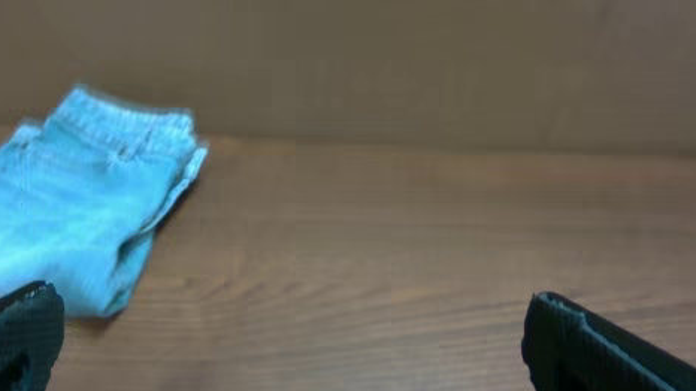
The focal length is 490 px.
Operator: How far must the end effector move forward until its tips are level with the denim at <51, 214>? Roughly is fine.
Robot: 31 cm
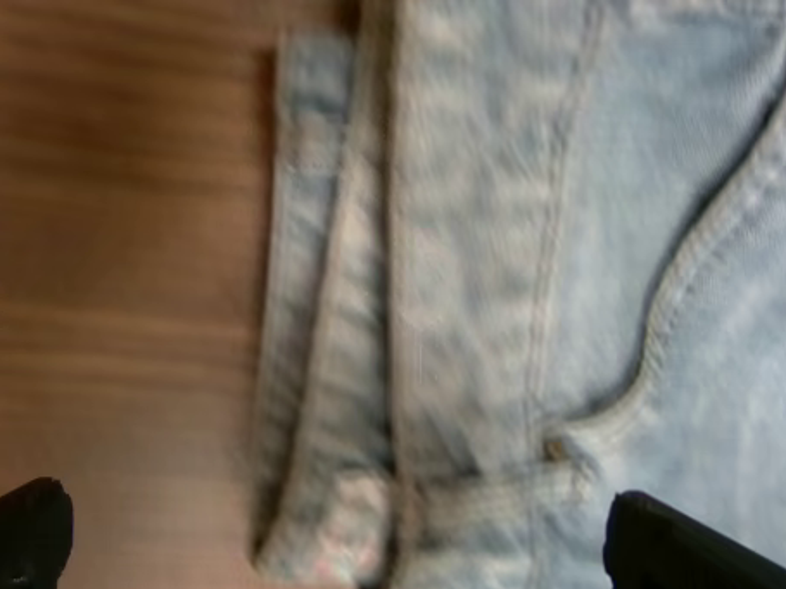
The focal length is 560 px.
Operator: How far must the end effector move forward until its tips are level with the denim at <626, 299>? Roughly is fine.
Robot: 7 cm
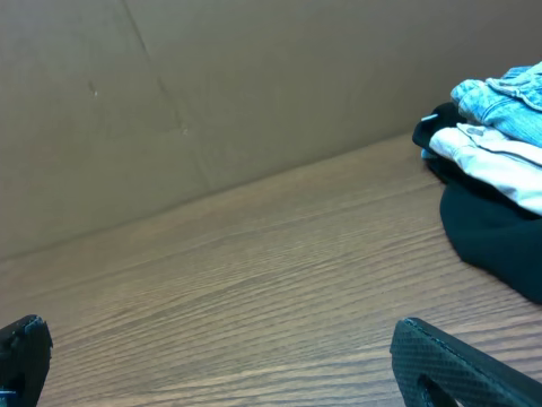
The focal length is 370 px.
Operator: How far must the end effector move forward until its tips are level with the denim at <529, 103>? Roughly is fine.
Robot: 30 cm
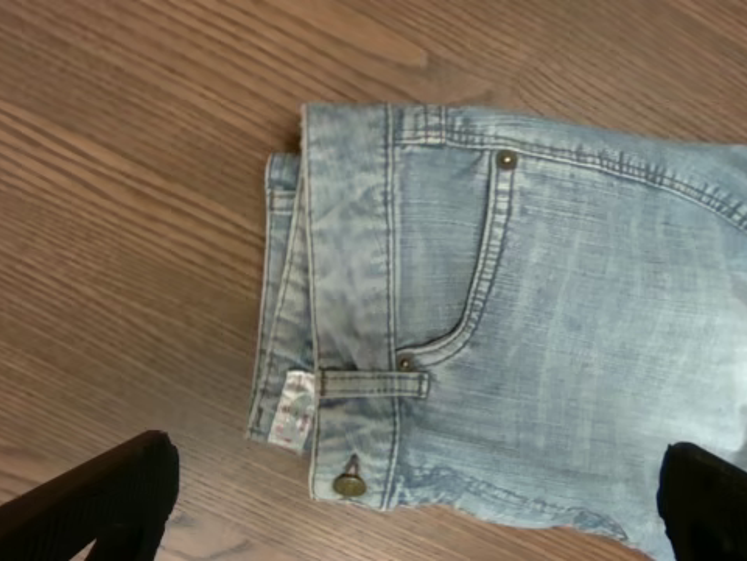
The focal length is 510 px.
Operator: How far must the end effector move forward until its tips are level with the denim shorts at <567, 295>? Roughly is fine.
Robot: 18 cm
